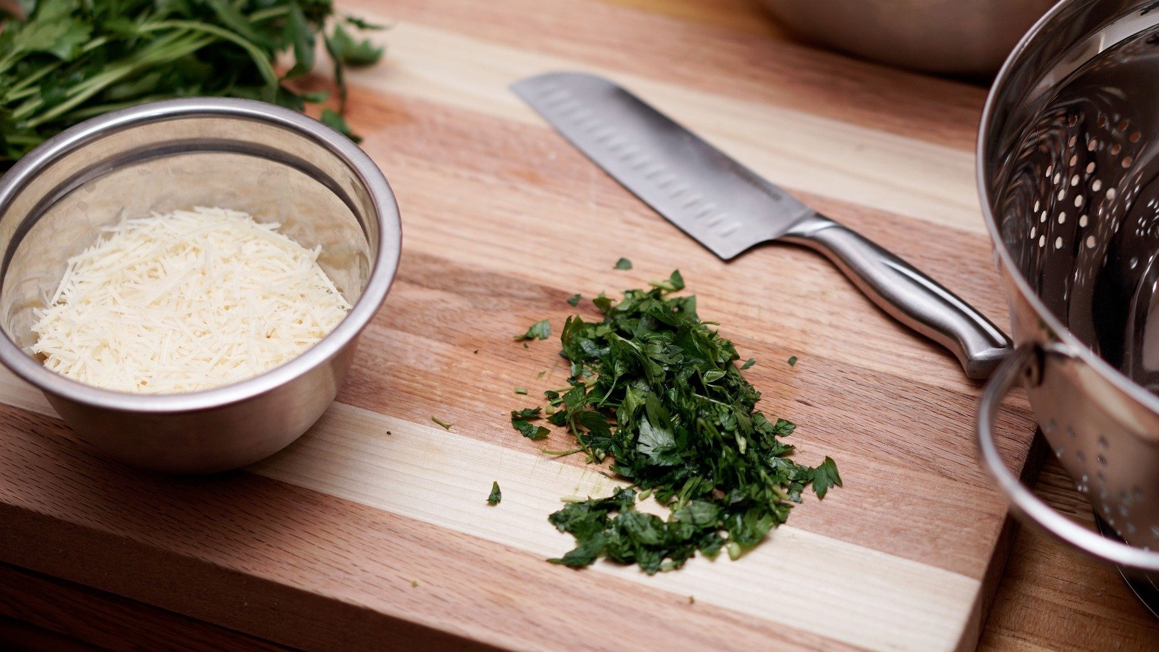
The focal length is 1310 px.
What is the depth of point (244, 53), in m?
0.671
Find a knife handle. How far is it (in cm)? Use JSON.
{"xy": [906, 294], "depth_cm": 58.0}
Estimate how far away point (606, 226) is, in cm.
63.1
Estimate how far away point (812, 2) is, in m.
0.693
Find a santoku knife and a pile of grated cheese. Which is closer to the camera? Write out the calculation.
Santoku knife: at (744, 207), depth ≈ 63.0 cm
Pile of grated cheese: at (185, 305), depth ≈ 53.3 cm
Comparison: 53.3 < 63.0
Answer: pile of grated cheese
